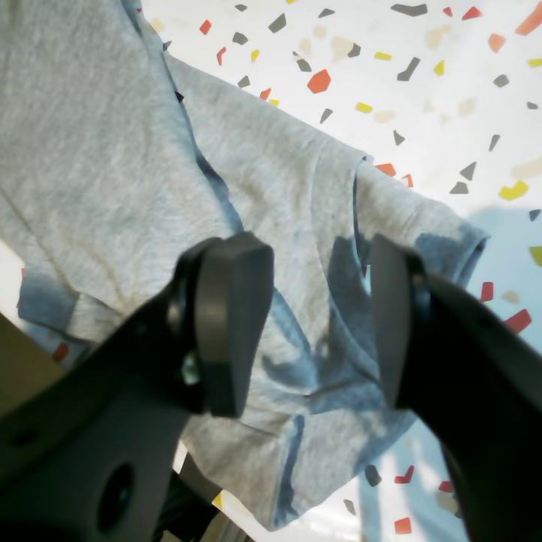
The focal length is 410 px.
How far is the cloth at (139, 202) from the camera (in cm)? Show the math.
Physical size ≈ 17.7 cm
Edge pixels: (38, 323), (236, 88)
Apparent size = √((236 − 38)² + (323 − 88)²) = 307 px
Distance = focal length × physical size ÷ apparent size = 410 × 17.7 ÷ 307 = 23.6 cm
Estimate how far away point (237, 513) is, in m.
0.218
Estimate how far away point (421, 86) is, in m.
0.203
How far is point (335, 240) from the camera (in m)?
0.203
